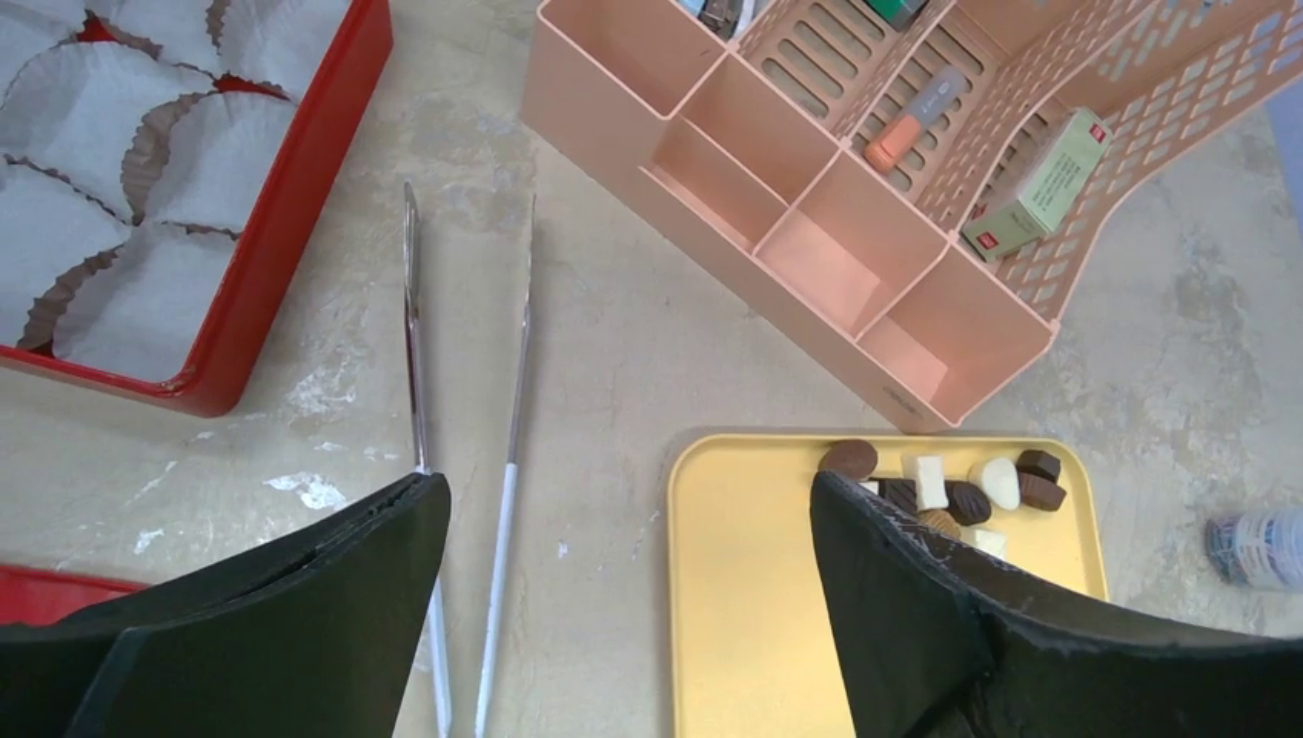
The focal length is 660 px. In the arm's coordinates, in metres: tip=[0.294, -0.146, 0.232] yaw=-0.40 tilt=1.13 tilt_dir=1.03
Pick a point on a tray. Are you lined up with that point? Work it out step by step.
Tray: pixel (758, 675)
Spot straight below the gripper: (524, 531)
Offset right in the image ≈ 0.134 m
Offset up in the image ≈ -0.077 m
Image right, in the arm's axes = (cos(yaw), sin(yaw)) = (cos(-0.40), sin(-0.40)) = (0.921, -0.389)
Image up, in the arm's axes = (-sin(yaw), cos(yaw)) = (0.389, 0.921)
Move = offset right · image right + offset up · image up = 0.134 · (0.921, -0.389) + (-0.077) · (0.389, 0.921) = (0.093, -0.123) m
Target = tip + move = (0.294, -0.146) + (0.093, -0.123) = (0.387, -0.269) m
Length of the move = √(0.093² + (-0.123)²) = 0.154 m
Lined up (within 0.02 m)? 0.154 ≥ 0.02, so no
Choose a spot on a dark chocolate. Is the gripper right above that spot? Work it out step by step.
Dark chocolate: pixel (1037, 462)
Spot straight below the gripper: (524, 531)
Offset right in the image ≈ 0.328 m
Offset up in the image ≈ 0.048 m
Image right, in the arm's axes = (cos(yaw), sin(yaw)) = (cos(-0.40), sin(-0.40)) = (0.921, -0.389)
Image up, in the arm's axes = (-sin(yaw), cos(yaw)) = (0.389, 0.921)
Move = offset right · image right + offset up · image up = 0.328 · (0.921, -0.389) + 0.048 · (0.389, 0.921) = (0.321, -0.083) m
Target = tip + move = (0.294, -0.146) + (0.321, -0.083) = (0.615, -0.229) m
Length of the move = √(0.321² + (-0.083)²) = 0.332 m
Lined up (within 0.02 m)? 0.332 ≥ 0.02, so no
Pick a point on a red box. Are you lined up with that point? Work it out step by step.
Red box: pixel (202, 392)
Spot straight below the gripper: (524, 531)
Offset right in the image ≈ -0.146 m
Offset up in the image ≈ 0.052 m
Image right, in the arm's axes = (cos(yaw), sin(yaw)) = (cos(-0.40), sin(-0.40)) = (0.921, -0.389)
Image up, in the arm's axes = (-sin(yaw), cos(yaw)) = (0.389, 0.921)
Move = offset right · image right + offset up · image up = -0.146 · (0.921, -0.389) + 0.052 · (0.389, 0.921) = (-0.114, 0.105) m
Target = tip + move = (0.294, -0.146) + (-0.114, 0.105) = (0.180, -0.041) m
Length of the move = √((-0.114)² + 0.105²) = 0.155 m
Lined up (within 0.02 m)? 0.155 ≥ 0.02, so no
